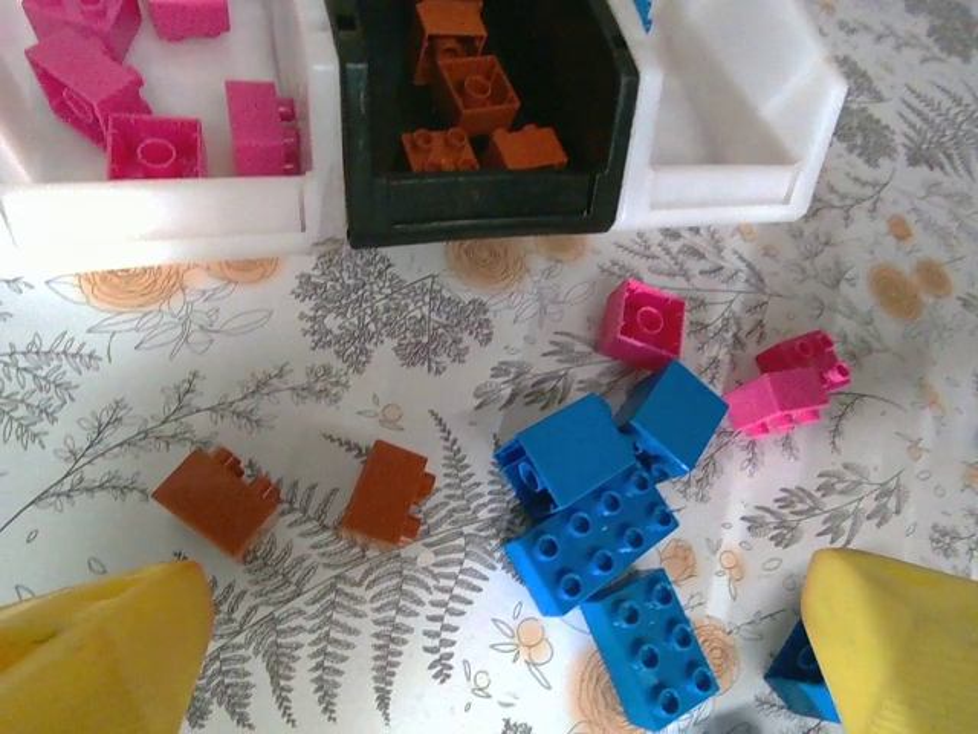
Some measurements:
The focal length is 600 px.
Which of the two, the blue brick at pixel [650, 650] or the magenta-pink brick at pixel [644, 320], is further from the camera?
The magenta-pink brick.
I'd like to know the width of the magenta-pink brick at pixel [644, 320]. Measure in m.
0.04 m.
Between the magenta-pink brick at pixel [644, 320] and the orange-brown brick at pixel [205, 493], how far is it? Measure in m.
0.19 m.
